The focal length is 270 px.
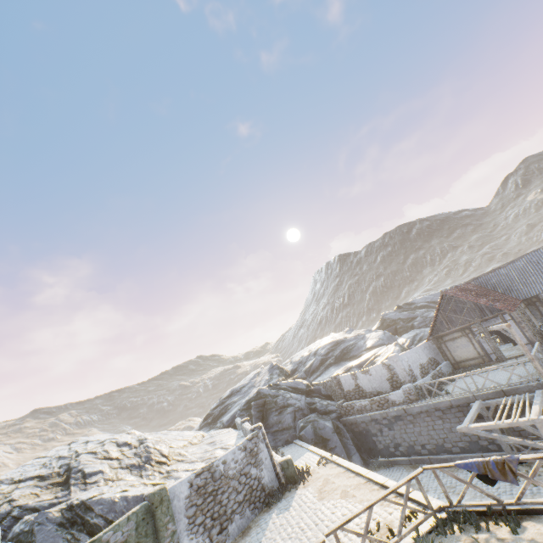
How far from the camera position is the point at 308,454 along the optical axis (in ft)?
57.7

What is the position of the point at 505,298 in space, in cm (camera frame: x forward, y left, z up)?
(2133, -1836, -210)

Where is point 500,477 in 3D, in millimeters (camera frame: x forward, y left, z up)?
(7062, -5948, -5352)

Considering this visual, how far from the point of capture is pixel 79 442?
2050 centimetres

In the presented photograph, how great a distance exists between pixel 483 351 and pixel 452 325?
8.36 ft

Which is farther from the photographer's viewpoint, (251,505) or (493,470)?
(251,505)

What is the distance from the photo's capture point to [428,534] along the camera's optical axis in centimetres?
737

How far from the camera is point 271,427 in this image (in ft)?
77.3

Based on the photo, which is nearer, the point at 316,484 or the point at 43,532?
the point at 43,532

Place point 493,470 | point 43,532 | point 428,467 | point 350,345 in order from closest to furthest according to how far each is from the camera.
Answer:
1. point 493,470
2. point 428,467
3. point 43,532
4. point 350,345

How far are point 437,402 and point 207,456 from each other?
596 inches

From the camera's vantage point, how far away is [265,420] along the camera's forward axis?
2409cm

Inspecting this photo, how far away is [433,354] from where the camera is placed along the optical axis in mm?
22141

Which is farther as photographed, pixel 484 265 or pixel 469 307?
pixel 484 265

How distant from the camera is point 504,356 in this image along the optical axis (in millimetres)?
19297

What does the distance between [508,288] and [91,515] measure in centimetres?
3100

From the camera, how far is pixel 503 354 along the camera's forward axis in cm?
2088

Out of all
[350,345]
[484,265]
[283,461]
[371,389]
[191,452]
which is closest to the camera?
[283,461]

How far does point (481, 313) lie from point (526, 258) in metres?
8.08

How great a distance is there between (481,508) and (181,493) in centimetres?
1026

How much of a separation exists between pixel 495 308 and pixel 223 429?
24.4 meters

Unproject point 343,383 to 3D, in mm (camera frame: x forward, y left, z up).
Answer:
(23562, -6222, -9756)

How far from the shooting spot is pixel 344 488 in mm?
11578
